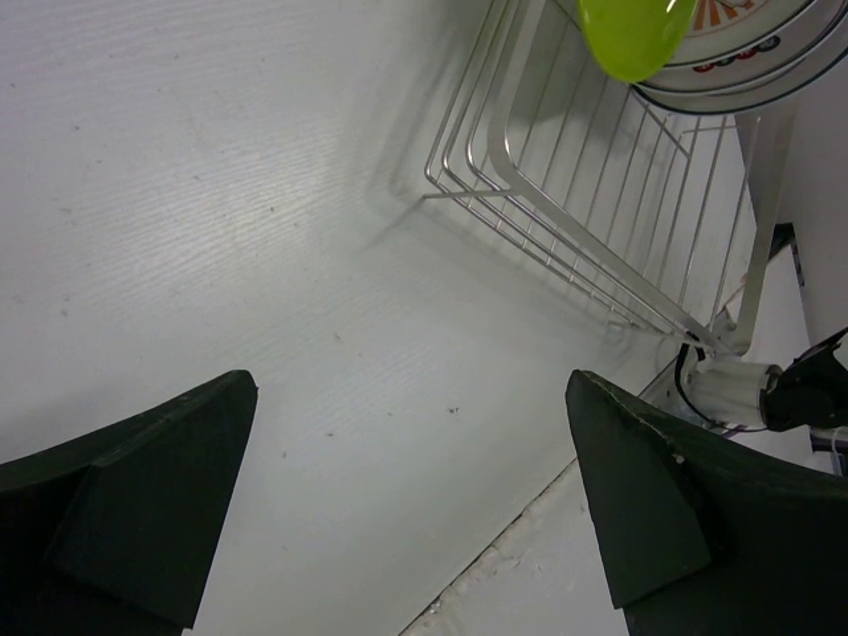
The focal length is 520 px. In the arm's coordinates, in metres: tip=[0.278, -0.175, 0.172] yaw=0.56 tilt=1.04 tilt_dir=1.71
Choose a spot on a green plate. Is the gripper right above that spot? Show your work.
Green plate: pixel (632, 33)
Where the gripper would land: (239, 359)
Gap right in the picture ≈ 0.214 m
Gap up in the picture ≈ 0.207 m
Picture right, in the arm's axes = (cos(yaw), sin(yaw)) = (cos(0.56), sin(0.56)) = (0.847, 0.531)
Picture up, in the arm's axes = (-sin(yaw), cos(yaw)) = (-0.531, 0.847)
Move = gap right × picture right + gap up × picture up = 0.214 × (0.847, 0.531) + 0.207 × (-0.531, 0.847) = (0.071, 0.289) m
New position = tip + move = (0.278, -0.175) + (0.071, 0.289) = (0.349, 0.114) m
Distance to move = √(0.071² + 0.289²) = 0.298 m
Lined up (within 0.02 m)? 0.298 ≥ 0.02, so no
